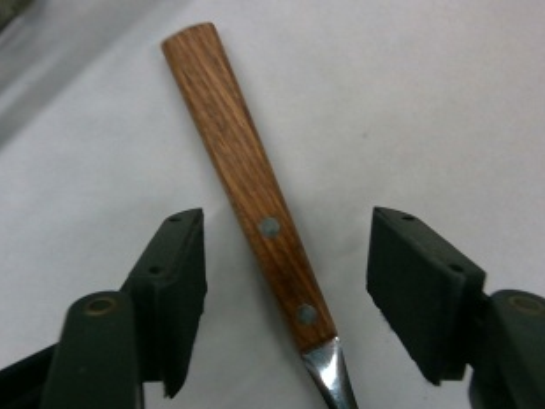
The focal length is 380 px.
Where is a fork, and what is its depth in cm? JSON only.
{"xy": [254, 186], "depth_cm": 10.8}
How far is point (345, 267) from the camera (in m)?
0.121
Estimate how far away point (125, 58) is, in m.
0.116
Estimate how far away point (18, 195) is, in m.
0.116
